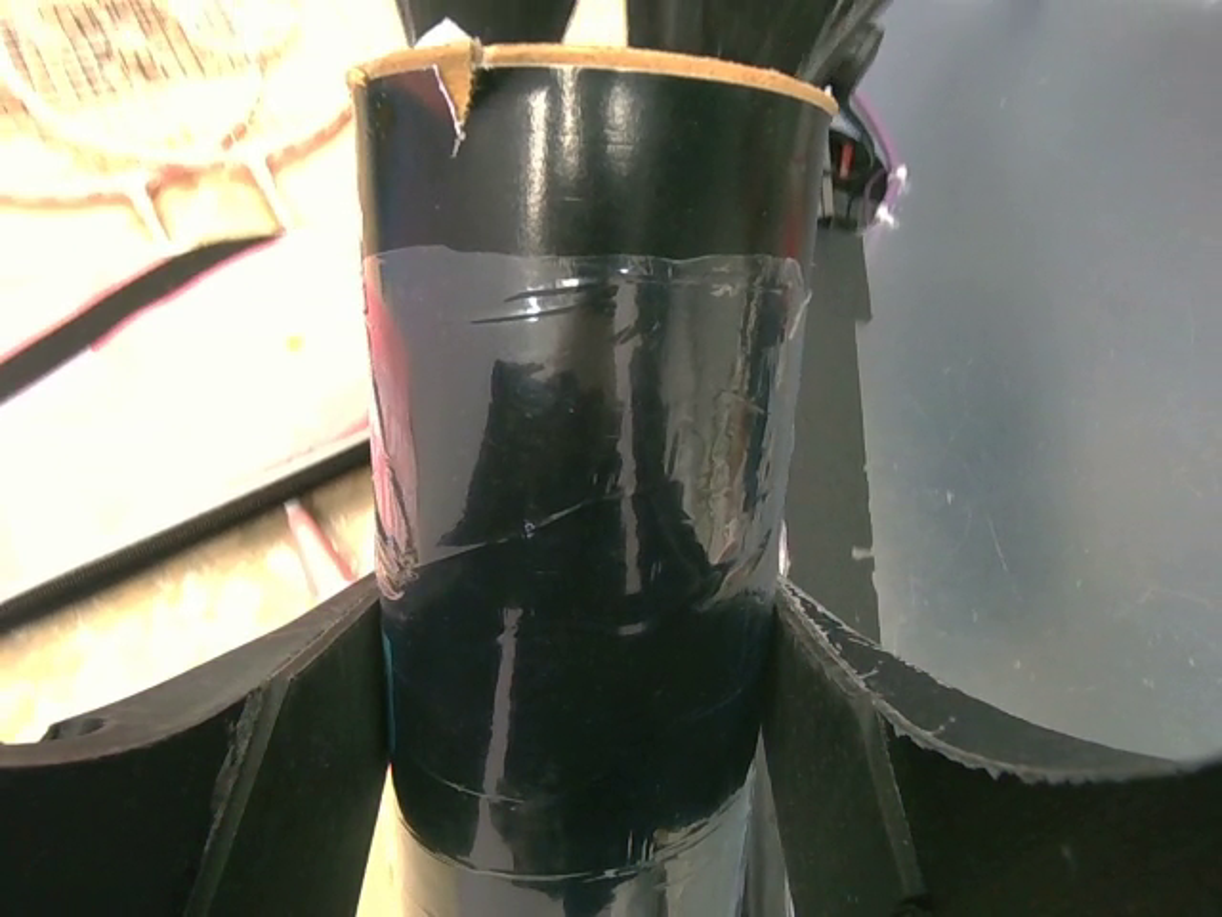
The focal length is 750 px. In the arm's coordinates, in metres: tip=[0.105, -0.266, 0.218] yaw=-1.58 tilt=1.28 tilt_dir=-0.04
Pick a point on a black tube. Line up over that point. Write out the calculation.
Black tube: at (592, 218)
Where the gripper would land: (582, 587)
Gap right in the picture ~ -0.005 m
Gap up in the picture ~ 0.017 m
Picture right, in the arm's axes = (cos(yaw), sin(yaw)) = (cos(-1.58), sin(-1.58)) = (-0.009, -1.000)
Picture up, in the arm's axes = (-sin(yaw), cos(yaw)) = (1.000, -0.009)
Move = gap right * picture right + gap up * picture up = -0.005 * (-0.009, -1.000) + 0.017 * (1.000, -0.009) = (0.017, 0.005) m
New position = tip + move = (0.105, -0.266) + (0.017, 0.005) = (0.122, -0.261) m
Length of the move = sqrt(0.017**2 + 0.005**2) = 0.018 m
Already lined up (within 0.02 m)? 0.018 < 0.02, so yes
